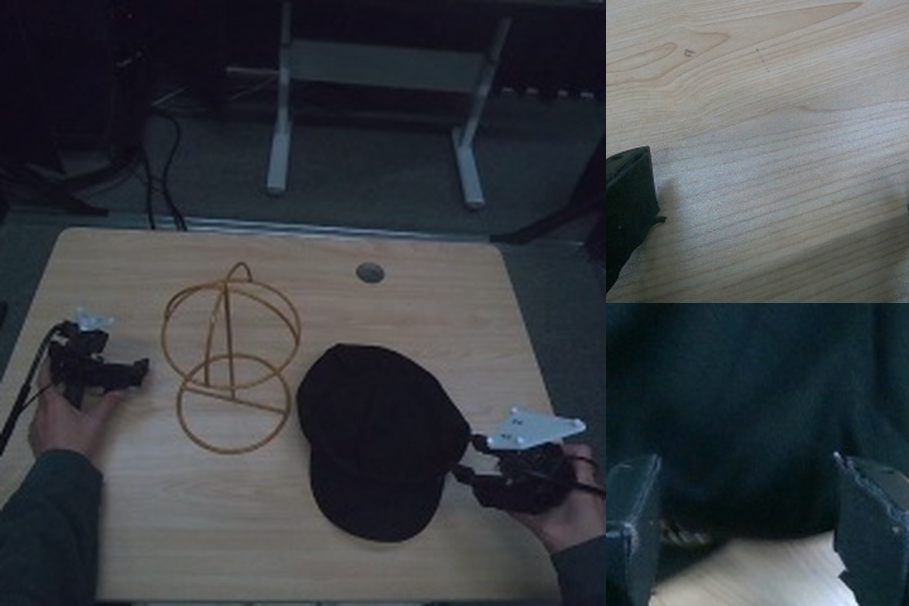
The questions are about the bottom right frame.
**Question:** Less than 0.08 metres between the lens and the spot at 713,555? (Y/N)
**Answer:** N

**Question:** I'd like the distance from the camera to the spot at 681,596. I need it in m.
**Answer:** 0.177

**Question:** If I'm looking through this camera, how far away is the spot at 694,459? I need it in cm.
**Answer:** 17.5

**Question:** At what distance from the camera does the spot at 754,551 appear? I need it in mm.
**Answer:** 192

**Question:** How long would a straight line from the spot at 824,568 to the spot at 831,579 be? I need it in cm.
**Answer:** 0.5

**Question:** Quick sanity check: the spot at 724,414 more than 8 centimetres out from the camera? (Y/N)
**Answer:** Y

